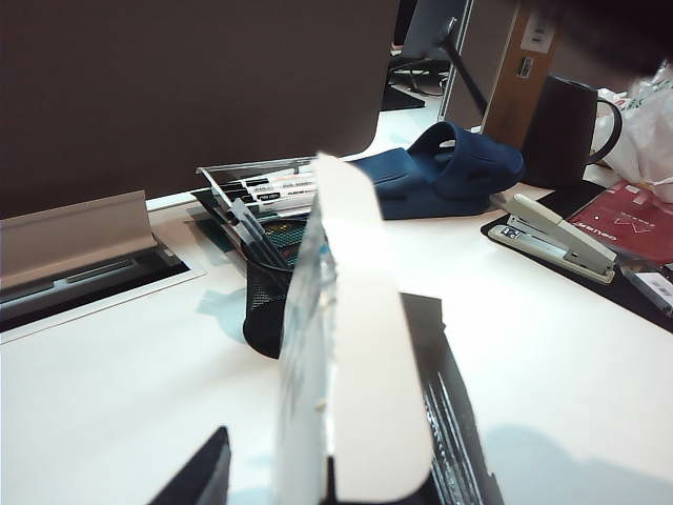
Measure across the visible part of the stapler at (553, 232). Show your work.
Physical span ≈ 5.8 cm
Edge pixels: (543, 259), (560, 217)
Span in the image = √((560 − 543)² + (259 − 217)²) = 45 px
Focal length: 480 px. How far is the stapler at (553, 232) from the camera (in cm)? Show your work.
Distance = focal length × physical span / span in the image = 480 × 5.8 / 45 = 61.9 cm
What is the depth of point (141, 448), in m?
0.342
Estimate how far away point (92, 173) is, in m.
0.527
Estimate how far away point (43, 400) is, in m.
0.365
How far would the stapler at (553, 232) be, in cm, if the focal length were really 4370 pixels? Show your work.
Distance = focal length × physical span / span in the image = 4370 × 5.8 / 45 = 563.2 cm
